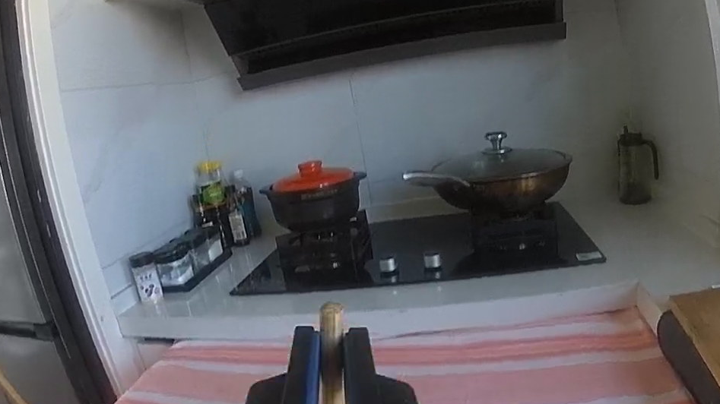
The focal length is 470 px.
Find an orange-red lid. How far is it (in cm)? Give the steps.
Pixel: (312, 175)
Endpoints: (279, 179), (352, 170)
Size in pixels = sqrt((352 - 279)^2 + (179 - 170)^2) = 74 px
Real size ≈ 17.1 cm
Distance = focal length * real size / size in pixels = 470 * 17.1 / 74 = 108.6 cm
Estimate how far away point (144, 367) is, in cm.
98.6
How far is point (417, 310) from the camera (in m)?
0.755
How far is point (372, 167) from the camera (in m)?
1.311
